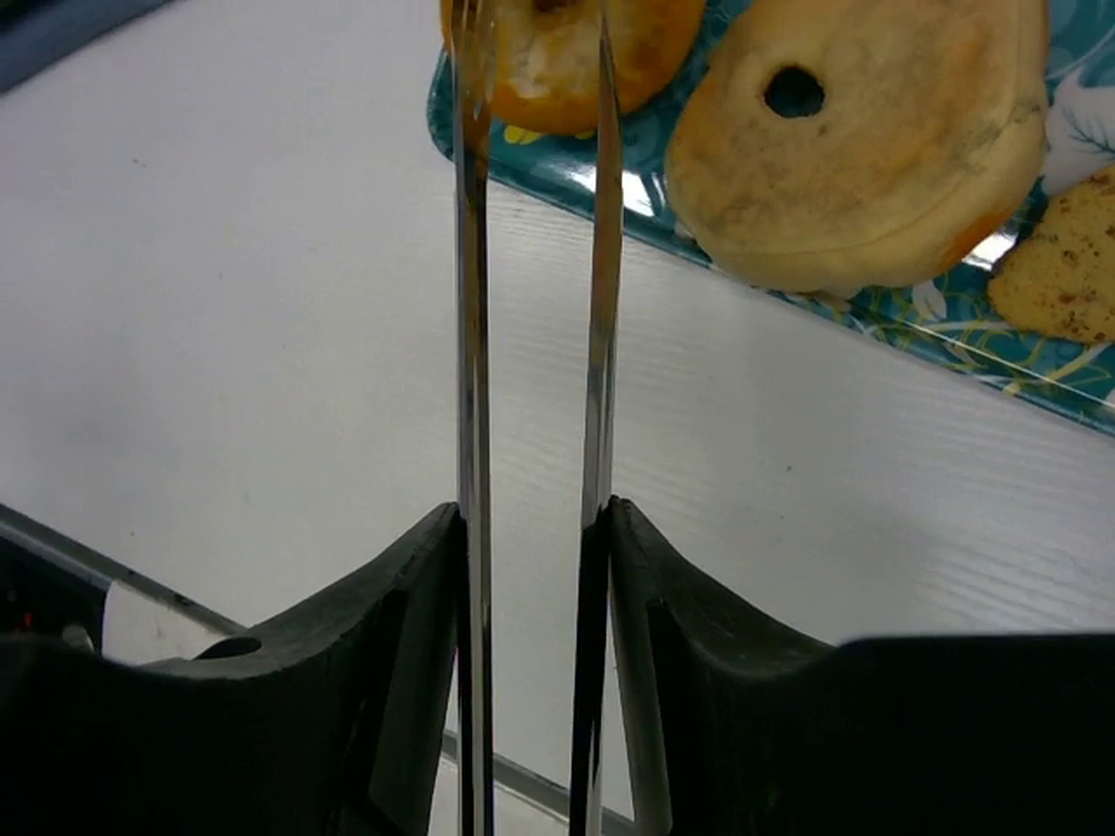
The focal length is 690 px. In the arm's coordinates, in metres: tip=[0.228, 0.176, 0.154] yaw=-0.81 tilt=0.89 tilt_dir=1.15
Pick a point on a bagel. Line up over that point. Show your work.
Bagel: at (908, 152)
Spot straight below the gripper: (692, 447)
Gap right in the image ≈ 0.072 m
Gap up in the image ≈ 0.086 m
Image right, in the arm's axes = (cos(yaw), sin(yaw)) = (cos(-0.81), sin(-0.81)) = (0.689, -0.724)
Image up, in the arm's axes = (-sin(yaw), cos(yaw)) = (0.724, 0.689)
Move = gap right × image right + gap up × image up = 0.072 × (0.689, -0.724) + 0.086 × (0.724, 0.689) = (0.112, 0.007) m
Goal = tip + move = (0.228, 0.176) + (0.112, 0.007) = (0.340, 0.183) m
Length of the move = √(0.112² + 0.007²) = 0.112 m
Lined up before the move (within 0.02 m)? 0.112 ≥ 0.02, so no
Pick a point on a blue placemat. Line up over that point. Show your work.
Blue placemat: at (943, 321)
Spot straight below the gripper: (692, 447)
Gap right in the image ≈ 0.086 m
Gap up in the image ≈ 0.045 m
Image right, in the arm's axes = (cos(yaw), sin(yaw)) = (cos(-0.81), sin(-0.81)) = (0.689, -0.724)
Image up, in the arm's axes = (-sin(yaw), cos(yaw)) = (0.724, 0.689)
Move = gap right × image right + gap up × image up = 0.086 × (0.689, -0.724) + 0.045 × (0.724, 0.689) = (0.092, -0.031) m
Goal = tip + move = (0.228, 0.176) + (0.092, -0.031) = (0.320, 0.145) m
Length of the move = √(0.092² + (-0.031)²) = 0.097 m
Lined up before the move (within 0.02 m)? 0.097 ≥ 0.02, so no
